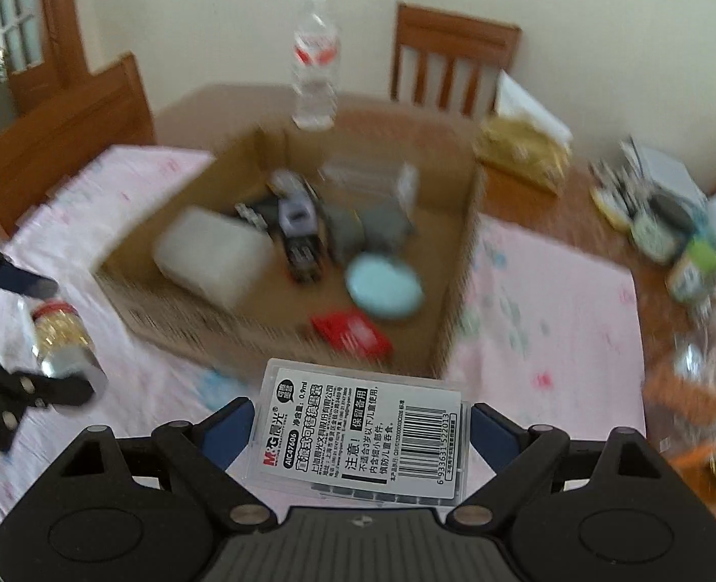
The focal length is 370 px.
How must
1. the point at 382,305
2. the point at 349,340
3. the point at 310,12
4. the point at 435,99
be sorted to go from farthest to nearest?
the point at 435,99
the point at 310,12
the point at 382,305
the point at 349,340

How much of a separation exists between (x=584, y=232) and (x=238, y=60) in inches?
55.66

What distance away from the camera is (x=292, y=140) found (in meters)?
0.38

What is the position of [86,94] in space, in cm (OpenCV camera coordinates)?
(-48.0, -36.2, 47.4)

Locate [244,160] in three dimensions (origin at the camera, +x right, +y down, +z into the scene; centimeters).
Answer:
(-12.1, -14.1, 37.7)

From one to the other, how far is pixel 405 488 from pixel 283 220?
21.3cm

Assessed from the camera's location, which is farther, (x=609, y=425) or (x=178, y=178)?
(x=178, y=178)

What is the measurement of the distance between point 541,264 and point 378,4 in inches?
43.40

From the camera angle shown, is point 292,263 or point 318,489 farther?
point 292,263

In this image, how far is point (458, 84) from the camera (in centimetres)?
105.9

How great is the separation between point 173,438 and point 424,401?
0.09 metres

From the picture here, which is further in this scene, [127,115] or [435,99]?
[435,99]

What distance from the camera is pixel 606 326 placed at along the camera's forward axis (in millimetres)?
310

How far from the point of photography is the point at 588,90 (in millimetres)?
936

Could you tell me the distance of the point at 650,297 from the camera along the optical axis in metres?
0.34

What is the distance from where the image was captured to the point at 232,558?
4.3 centimetres

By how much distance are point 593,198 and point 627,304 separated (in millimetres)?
203

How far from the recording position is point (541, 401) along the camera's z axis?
0.849ft

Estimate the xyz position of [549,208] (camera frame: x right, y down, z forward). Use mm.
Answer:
(243, -109, 433)

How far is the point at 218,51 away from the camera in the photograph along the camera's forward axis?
123.5 cm

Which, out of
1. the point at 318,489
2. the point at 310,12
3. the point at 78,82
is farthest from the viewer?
the point at 78,82

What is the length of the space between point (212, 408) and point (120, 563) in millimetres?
224

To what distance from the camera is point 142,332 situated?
261 mm
